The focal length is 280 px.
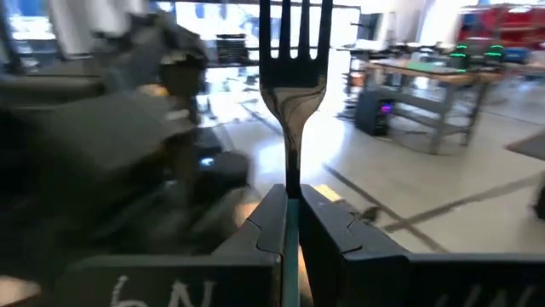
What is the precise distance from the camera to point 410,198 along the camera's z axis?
2.33 metres

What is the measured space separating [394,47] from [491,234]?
3.18 metres

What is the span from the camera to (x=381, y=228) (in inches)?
77.42

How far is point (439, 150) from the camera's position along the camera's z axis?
3.25m

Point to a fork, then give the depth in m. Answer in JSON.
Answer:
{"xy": [292, 77], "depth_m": 0.092}

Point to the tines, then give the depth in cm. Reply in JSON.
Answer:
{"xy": [285, 31], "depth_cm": 9.1}

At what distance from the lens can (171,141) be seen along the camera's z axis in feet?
0.42

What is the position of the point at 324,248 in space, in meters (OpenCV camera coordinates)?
(0.014, 0.026, 0.074)

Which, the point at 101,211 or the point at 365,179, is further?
the point at 365,179

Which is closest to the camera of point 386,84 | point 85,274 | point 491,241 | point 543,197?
point 85,274

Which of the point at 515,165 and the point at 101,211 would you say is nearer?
the point at 101,211

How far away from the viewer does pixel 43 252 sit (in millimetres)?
125

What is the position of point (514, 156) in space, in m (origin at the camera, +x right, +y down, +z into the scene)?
(2.734, 0.055, 3.074)

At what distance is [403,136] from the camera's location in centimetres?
361.2

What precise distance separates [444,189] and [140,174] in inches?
112.64

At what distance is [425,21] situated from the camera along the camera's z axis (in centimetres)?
450.3

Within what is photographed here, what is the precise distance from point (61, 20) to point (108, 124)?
3115 mm

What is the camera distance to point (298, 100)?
93 mm

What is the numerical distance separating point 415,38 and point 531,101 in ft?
8.41
